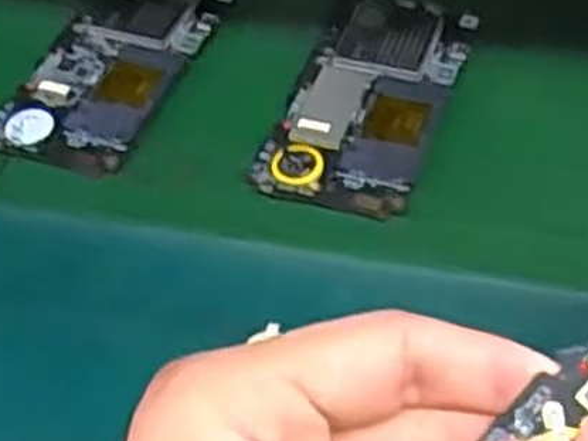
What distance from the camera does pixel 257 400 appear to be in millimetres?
207

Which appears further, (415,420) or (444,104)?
(444,104)

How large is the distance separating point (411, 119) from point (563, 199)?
2.81 inches

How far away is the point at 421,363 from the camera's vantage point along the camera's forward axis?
8.75 inches

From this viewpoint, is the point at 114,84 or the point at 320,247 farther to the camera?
the point at 114,84

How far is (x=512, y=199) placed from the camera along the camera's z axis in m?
0.375

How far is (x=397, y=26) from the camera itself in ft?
1.454

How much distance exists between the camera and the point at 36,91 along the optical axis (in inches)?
17.44

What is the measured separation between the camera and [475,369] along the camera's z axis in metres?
0.223

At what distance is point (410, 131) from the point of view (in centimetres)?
40.3

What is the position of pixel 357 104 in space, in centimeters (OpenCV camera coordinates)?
(2.6, -4.7, 41.6)

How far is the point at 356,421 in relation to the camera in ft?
0.734

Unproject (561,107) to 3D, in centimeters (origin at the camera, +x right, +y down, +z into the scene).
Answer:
(10.5, -4.4, 39.3)

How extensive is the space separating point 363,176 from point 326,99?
1.73 inches

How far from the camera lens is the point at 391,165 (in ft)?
1.293

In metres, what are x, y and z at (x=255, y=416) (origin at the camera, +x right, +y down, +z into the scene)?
(-0.008, 0.039, 0.207)

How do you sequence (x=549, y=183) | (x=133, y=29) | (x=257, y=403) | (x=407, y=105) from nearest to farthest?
(x=257, y=403) < (x=549, y=183) < (x=407, y=105) < (x=133, y=29)

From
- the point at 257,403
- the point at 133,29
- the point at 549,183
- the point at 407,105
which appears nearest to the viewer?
the point at 257,403

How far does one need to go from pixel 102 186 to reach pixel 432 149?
0.426 feet

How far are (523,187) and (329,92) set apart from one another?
94mm

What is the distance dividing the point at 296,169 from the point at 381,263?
5.4cm

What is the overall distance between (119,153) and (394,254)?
0.122m
